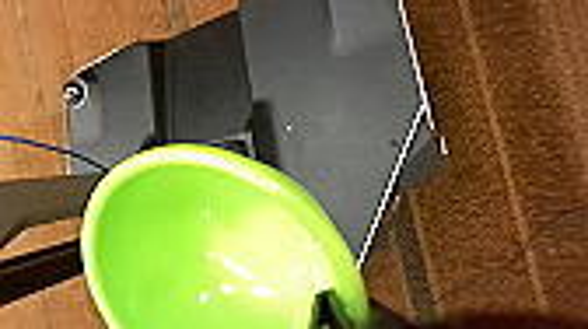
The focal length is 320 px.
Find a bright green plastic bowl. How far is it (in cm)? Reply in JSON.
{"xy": [211, 246], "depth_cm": 16.1}
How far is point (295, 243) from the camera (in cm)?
15.0
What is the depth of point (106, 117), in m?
0.589
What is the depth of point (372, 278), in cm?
70.8
